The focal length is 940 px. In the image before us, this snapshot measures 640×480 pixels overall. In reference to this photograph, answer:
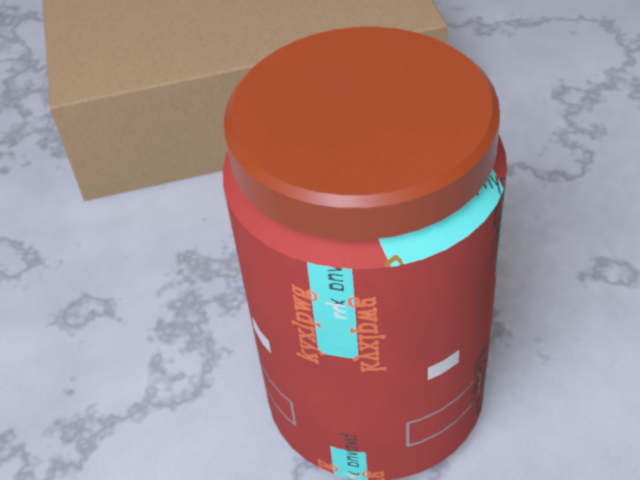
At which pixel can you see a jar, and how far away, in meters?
(368,243), 0.225 meters

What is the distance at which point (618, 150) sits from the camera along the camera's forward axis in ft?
1.335

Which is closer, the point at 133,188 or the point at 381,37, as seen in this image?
the point at 381,37

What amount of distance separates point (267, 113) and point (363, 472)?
127 mm

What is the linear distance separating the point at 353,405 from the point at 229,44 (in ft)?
0.596

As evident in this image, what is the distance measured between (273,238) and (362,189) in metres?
0.029

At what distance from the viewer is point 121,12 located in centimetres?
41.2

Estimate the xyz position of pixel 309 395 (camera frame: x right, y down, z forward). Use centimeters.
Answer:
(-0.3, 4.6, 27.6)

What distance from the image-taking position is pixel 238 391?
338mm

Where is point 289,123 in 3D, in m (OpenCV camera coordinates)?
(-0.008, -0.029, 0.233)

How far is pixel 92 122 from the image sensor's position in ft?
1.247

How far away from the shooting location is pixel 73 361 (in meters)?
0.352

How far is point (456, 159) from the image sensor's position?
0.220 meters

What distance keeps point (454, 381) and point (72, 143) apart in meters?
0.196

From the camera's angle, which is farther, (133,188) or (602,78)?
(602,78)

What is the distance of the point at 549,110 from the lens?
428mm

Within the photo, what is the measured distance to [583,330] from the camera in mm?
344

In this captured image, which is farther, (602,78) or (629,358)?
(602,78)
